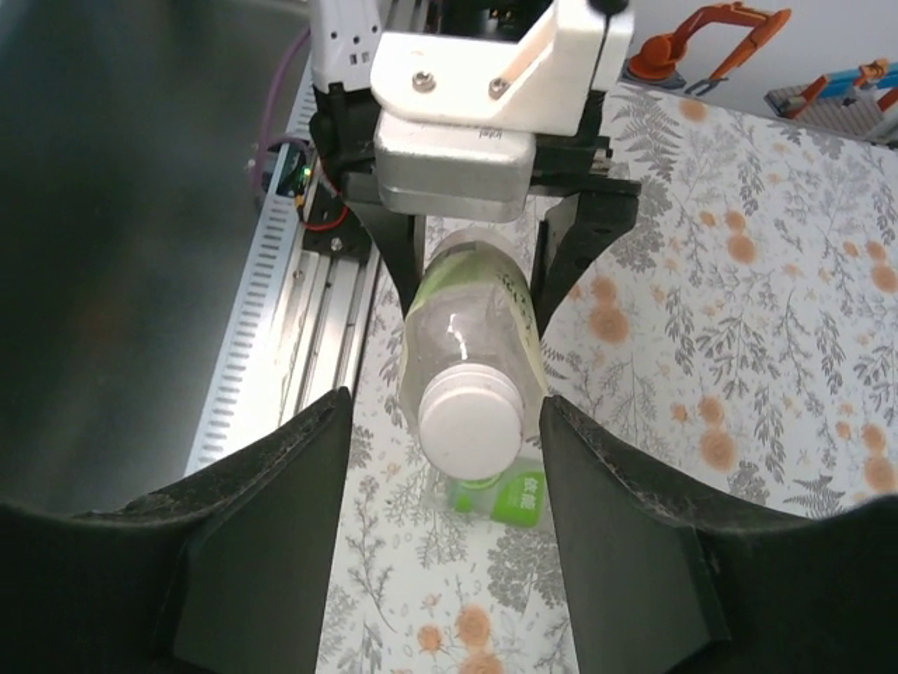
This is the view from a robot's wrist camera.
Which of the green-labelled bottle near <503, 496> or the white cap near <472, 420> could the wrist camera touch with a shorter straight move?
A) the white cap
B) the green-labelled bottle
-> A)
Suppose you skip the green-labelled bottle near <503, 496> except when it is farther from the camera than the white cap near <472, 420>. Do you skip the green-labelled bottle near <503, 496>?
A) no
B) yes
-> A)
